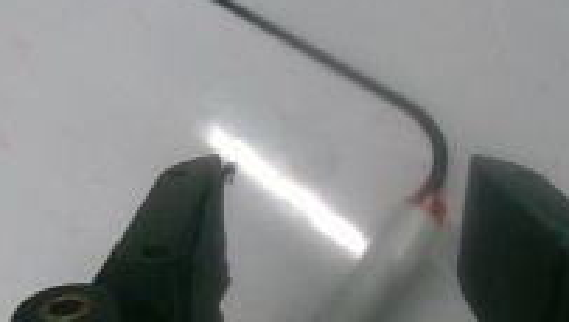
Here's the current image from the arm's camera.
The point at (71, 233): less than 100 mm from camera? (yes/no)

No.

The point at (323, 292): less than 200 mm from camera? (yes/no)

Yes.

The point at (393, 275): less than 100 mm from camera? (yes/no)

No.

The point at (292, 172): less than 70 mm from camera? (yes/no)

No.

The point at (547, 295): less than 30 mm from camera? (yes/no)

No.

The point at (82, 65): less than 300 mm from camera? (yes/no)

Yes.

